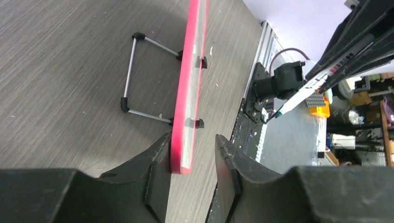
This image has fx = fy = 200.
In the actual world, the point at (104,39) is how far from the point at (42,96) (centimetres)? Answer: roughly 13.2 centimetres
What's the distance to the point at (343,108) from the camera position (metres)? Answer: roughly 3.314 metres
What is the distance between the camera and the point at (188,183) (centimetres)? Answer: roughly 39.8 centimetres
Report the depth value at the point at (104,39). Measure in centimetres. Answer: roughly 33.6 centimetres
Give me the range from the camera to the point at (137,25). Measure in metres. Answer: roughly 0.382 metres
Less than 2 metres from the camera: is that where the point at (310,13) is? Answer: yes
